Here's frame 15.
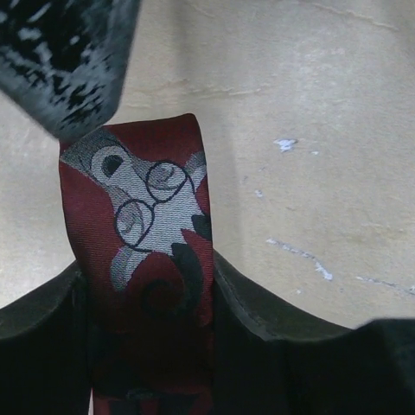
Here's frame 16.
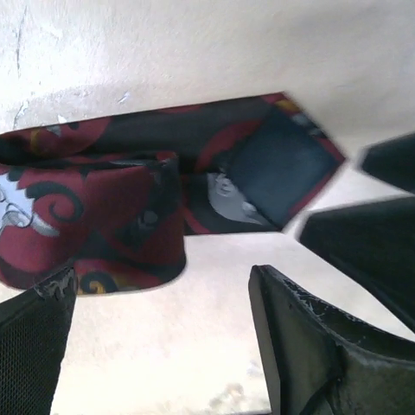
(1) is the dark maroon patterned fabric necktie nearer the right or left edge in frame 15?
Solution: Left.
